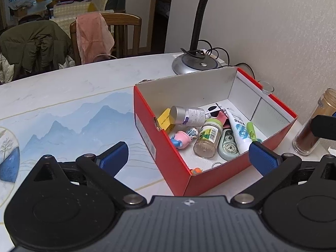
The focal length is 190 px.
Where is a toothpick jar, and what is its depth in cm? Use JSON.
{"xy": [208, 137], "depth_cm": 36.7}
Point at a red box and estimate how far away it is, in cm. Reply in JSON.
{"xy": [163, 147], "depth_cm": 28.7}
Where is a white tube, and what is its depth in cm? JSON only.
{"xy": [240, 129], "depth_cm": 38.8}
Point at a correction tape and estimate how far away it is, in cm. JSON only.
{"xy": [229, 144], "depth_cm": 40.0}
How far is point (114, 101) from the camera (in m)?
0.468
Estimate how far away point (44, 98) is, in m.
0.422
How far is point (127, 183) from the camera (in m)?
0.307
